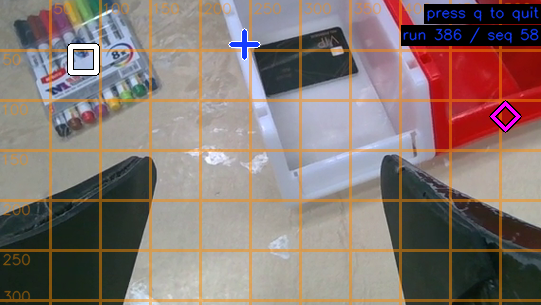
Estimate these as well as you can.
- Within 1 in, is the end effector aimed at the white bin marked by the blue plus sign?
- No
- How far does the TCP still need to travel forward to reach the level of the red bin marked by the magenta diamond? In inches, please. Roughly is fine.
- Approx. 5 in
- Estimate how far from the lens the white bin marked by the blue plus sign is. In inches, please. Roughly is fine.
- Approx. 12 in
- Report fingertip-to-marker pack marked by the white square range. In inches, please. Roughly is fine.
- Approx. 12 in
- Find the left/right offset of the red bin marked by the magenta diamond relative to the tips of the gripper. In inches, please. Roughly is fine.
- Right: 7 in
